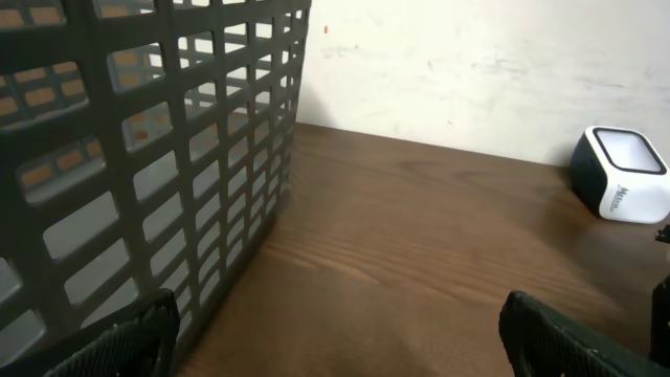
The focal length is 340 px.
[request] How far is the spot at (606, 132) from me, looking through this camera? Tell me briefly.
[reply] The depth is 18.5in.
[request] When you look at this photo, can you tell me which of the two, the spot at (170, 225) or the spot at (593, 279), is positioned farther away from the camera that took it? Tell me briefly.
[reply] The spot at (593, 279) is farther.
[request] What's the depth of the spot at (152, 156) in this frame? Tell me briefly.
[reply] The camera is 5.4in from the spot at (152, 156).
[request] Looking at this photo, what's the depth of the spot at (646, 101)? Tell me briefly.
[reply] The spot at (646, 101) sits about 19.2in away.
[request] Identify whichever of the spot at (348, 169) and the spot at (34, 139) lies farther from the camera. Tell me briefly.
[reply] The spot at (348, 169), it's more distant.
